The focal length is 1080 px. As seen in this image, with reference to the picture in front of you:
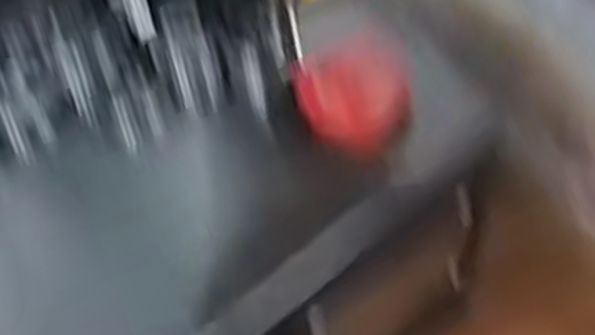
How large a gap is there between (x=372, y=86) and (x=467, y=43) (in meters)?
0.05

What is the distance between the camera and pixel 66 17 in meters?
0.38

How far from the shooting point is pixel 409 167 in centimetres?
38.7

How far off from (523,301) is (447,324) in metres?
0.04

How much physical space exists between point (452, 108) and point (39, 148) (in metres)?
0.15

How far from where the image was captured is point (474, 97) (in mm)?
387

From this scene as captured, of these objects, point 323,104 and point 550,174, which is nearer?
point 323,104

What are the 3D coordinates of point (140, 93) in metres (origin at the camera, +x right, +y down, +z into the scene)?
(-0.054, -0.025, 0.374)

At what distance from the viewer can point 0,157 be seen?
1.207 ft

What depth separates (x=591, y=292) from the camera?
0.45 metres

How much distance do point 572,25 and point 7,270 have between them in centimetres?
24.0

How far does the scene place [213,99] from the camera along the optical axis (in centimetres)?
38.4

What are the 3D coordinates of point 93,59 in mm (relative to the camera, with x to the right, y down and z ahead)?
(-70, -37, 376)

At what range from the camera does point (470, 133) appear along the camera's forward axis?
38.6 centimetres

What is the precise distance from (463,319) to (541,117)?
0.359ft

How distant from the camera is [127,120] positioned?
1.230 ft

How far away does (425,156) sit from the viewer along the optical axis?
38.8 cm

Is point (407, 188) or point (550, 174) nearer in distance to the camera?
point (407, 188)

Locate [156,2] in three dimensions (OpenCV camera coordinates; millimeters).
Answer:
(-50, -59, 393)

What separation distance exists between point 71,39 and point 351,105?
0.325ft

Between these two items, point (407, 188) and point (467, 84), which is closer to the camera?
point (407, 188)
